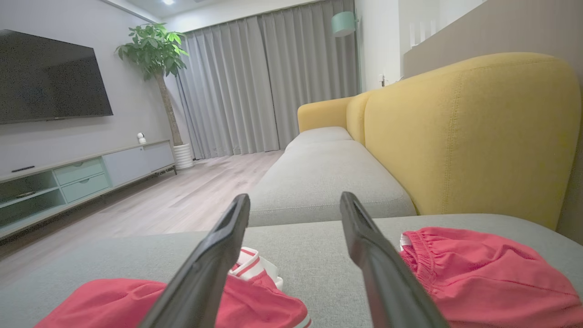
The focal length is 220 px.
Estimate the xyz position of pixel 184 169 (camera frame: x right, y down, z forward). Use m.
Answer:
(-1.681, -0.196, 3.503)

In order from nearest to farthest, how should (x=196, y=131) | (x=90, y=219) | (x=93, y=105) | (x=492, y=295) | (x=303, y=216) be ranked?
(x=492, y=295) → (x=303, y=216) → (x=90, y=219) → (x=93, y=105) → (x=196, y=131)

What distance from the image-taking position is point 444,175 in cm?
54.8

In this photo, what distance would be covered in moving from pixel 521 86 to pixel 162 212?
2.081 m

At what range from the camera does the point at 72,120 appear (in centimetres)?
214.8

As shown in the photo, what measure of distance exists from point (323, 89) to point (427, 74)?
317.0 centimetres

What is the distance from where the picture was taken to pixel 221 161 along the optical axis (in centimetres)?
368.8

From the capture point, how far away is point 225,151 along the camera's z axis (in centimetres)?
413.5

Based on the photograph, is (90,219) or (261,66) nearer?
(90,219)

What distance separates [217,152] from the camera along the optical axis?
13.656 ft

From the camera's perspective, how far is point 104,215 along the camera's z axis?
1930 millimetres

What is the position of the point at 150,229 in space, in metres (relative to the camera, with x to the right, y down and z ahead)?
(-0.957, 0.321, 1.507)

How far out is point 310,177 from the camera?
2.710ft

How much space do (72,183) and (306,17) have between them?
355.4 cm

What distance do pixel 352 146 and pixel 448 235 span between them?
108.5cm

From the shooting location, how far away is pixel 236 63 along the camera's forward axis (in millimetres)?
3622

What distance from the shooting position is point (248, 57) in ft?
11.748

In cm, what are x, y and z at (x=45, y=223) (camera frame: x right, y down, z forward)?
(-224.3, 37.6, 193.5)

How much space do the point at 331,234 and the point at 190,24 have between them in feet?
14.174

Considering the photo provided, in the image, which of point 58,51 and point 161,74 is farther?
point 161,74

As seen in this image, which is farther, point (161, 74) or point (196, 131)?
point (196, 131)

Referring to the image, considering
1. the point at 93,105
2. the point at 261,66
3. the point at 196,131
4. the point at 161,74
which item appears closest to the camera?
the point at 93,105

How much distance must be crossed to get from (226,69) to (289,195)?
3658 millimetres
